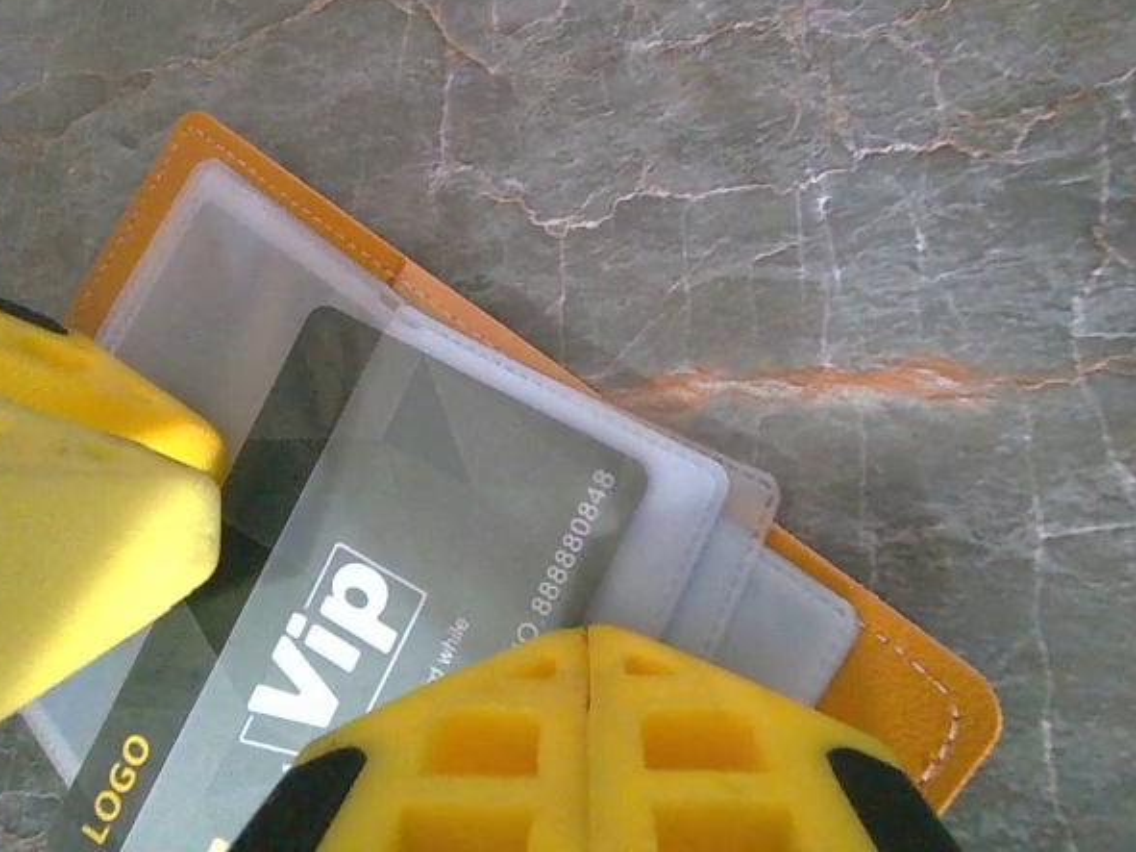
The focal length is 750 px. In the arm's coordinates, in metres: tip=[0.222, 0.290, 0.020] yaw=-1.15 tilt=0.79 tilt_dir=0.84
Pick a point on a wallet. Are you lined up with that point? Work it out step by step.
Wallet: at (904, 689)
Spot straight below the gripper: (617, 661)
Gap right in the image ~ 0.035 m
Gap up in the image ~ -0.002 m
Image right, in the arm's axes = (cos(yaw), sin(yaw)) = (cos(-1.15), sin(-1.15)) = (0.408, -0.913)
Image up, in the arm's axes = (-sin(yaw), cos(yaw)) = (0.913, 0.408)
Move = gap right * image right + gap up * image up = 0.035 * (0.408, -0.913) + (-0.002) * (0.913, 0.408) = (0.012, -0.033) m
Goal = tip + move = (0.222, 0.290) + (0.012, -0.033) = (0.234, 0.257) m
Distance to move = sqrt(0.012**2 + (-0.033)**2) = 0.035 m
Lined up (within 0.02 m)? 0.035 >= 0.02, so no
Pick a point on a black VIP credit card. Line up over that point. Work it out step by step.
Black VIP credit card: at (418, 524)
Spot straight below the gripper: (617, 661)
Gap right in the image ~ -0.023 m
Gap up in the image ~ 0.018 m
Image right, in the arm's axes = (cos(yaw), sin(yaw)) = (cos(-1.15), sin(-1.15)) = (0.408, -0.913)
Image up, in the arm's axes = (-sin(yaw), cos(yaw)) = (0.913, 0.408)
Move = gap right * image right + gap up * image up = -0.023 * (0.408, -0.913) + 0.018 * (0.913, 0.408) = (0.007, 0.028) m
Goal = tip + move = (0.222, 0.290) + (0.007, 0.028) = (0.229, 0.318) m
Distance to move = sqrt(0.007**2 + 0.028**2) = 0.029 m
Lined up to begin with (within 0.02 m)? 0.029 >= 0.02, so no
